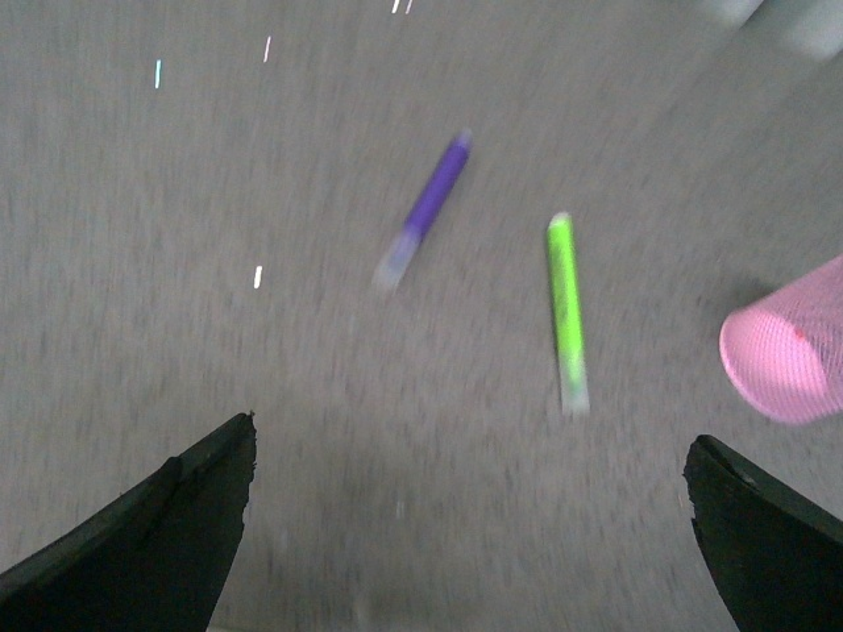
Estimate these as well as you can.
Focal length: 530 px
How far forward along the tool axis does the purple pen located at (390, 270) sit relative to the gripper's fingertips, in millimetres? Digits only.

202

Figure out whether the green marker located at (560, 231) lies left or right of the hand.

right

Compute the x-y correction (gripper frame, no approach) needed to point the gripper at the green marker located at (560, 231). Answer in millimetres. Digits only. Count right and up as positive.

(82, -49)

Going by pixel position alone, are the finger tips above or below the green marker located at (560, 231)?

below

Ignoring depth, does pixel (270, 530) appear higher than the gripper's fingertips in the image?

no

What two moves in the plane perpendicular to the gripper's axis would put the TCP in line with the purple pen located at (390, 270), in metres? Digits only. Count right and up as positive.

(-0.026, -0.057)

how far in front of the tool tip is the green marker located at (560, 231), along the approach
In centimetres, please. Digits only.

24.8

